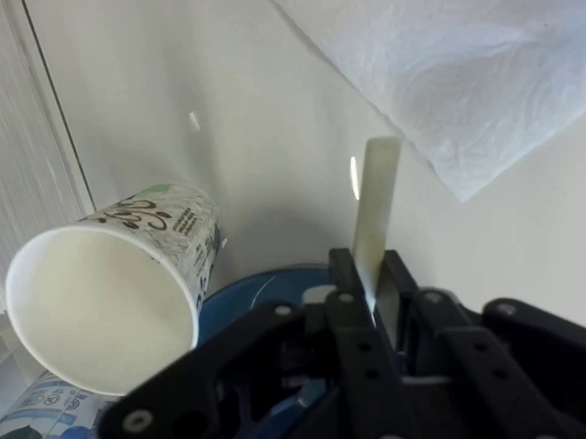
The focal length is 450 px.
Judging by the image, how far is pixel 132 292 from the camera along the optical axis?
0.276 m

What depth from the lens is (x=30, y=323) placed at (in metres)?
0.211

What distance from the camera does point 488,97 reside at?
0.853ft

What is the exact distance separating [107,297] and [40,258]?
2.53 inches

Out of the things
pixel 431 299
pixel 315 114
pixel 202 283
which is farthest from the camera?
pixel 315 114

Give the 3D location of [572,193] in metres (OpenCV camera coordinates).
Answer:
(0.170, -0.016, 0.276)

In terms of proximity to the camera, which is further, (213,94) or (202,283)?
(213,94)

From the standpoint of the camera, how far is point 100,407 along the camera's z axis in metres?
0.321

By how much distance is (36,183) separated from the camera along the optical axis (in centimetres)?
26.8

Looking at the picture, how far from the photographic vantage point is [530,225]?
286 millimetres

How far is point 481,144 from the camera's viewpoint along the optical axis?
10.65 inches

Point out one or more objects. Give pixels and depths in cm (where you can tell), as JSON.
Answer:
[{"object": "blue bowl", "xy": [252, 293]}, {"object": "patterned paper cup", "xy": [160, 244], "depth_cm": 20.0}]

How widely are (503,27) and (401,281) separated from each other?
180 millimetres

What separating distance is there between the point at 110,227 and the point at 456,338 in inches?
5.74

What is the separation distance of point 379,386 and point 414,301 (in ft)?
0.150

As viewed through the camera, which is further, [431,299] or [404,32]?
[404,32]

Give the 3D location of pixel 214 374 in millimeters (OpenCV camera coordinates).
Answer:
(-17, 33, 95)

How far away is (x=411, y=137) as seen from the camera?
0.892 feet
